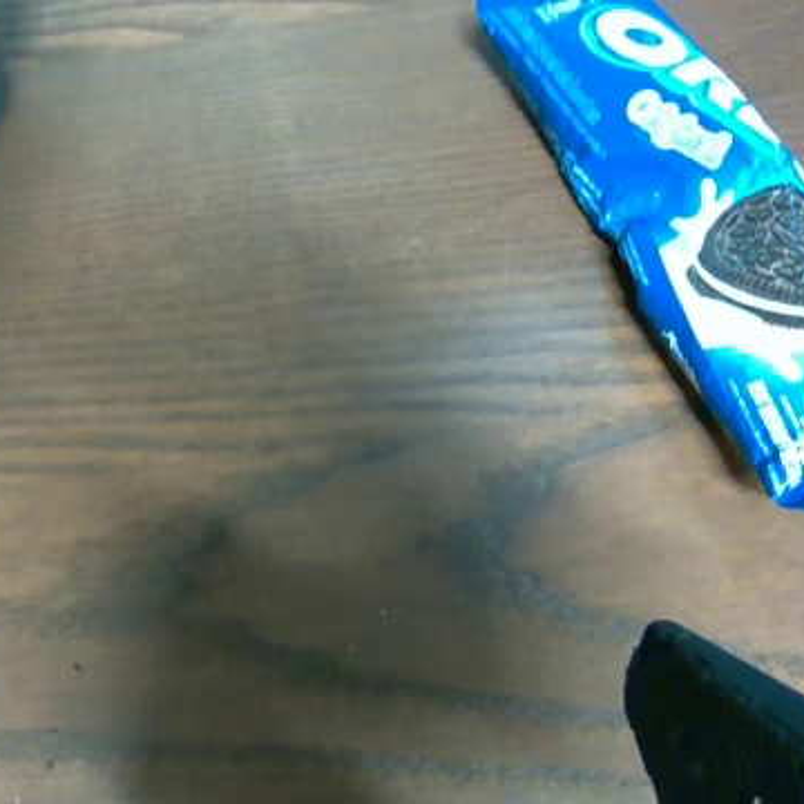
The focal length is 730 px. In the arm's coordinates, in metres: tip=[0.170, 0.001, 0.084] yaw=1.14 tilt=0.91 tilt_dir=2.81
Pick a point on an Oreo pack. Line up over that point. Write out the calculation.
Oreo pack: pixel (688, 182)
Going straight down, the gripper lands at: (337, 701)
Gap right in the image ~ 0.101 m
Gap up in the image ~ 0.130 m
Image right, in the arm's axes = (cos(yaw), sin(yaw)) = (cos(1.14), sin(1.14)) = (0.418, 0.909)
Image up, in the arm's axes = (-sin(yaw), cos(yaw)) = (-0.909, 0.418)
Move = gap right * image right + gap up * image up = 0.101 * (0.418, 0.909) + 0.130 * (-0.909, 0.418) = (-0.076, 0.146) m
New position = tip + move = (0.170, 0.001) + (-0.076, 0.146) = (0.094, 0.147) m
Distance to move = sqrt((-0.076)**2 + 0.146**2) = 0.165 m
Lined up to begin with (within 0.02 m)? 0.165 >= 0.02, so no
